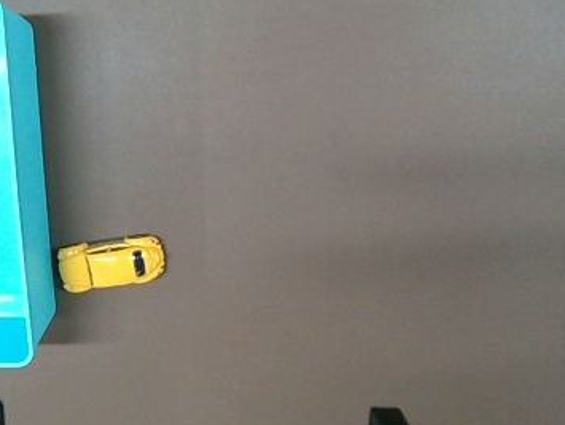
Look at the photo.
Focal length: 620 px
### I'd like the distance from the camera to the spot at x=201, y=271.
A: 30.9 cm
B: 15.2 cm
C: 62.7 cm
C

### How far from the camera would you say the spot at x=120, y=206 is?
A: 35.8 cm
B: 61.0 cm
B

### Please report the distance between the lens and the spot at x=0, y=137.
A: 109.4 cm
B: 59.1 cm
B

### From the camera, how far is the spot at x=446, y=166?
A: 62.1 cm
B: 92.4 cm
A

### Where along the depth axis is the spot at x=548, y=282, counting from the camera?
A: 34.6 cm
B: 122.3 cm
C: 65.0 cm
C

